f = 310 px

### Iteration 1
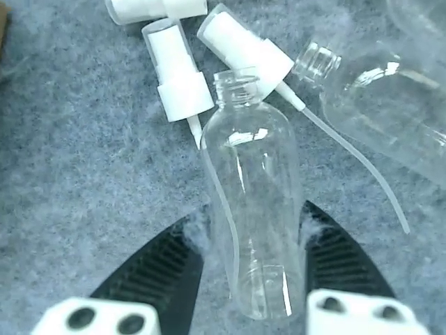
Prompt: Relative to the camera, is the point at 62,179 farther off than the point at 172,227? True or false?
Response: True.

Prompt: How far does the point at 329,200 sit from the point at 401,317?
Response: approx 99 millimetres

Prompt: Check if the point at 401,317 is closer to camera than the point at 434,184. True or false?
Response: True.


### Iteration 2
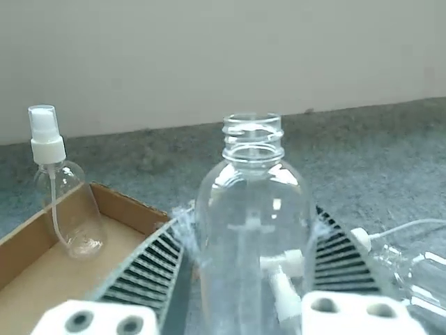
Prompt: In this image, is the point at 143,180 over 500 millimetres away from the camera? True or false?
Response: False.

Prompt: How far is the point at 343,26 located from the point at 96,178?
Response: About 389 millimetres apart.

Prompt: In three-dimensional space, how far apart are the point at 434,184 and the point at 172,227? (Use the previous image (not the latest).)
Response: It comes to 137 millimetres.

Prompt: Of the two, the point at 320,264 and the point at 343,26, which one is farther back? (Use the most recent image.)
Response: The point at 343,26 sits farther back.

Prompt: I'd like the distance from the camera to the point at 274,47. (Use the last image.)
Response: About 442 millimetres.

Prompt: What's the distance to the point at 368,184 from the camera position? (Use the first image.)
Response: 164 millimetres.

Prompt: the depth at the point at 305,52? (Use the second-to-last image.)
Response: 149 millimetres.

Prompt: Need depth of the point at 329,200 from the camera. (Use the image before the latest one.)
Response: Maybe 167 millimetres.

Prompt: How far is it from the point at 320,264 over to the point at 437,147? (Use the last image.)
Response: About 426 millimetres, straight-line.

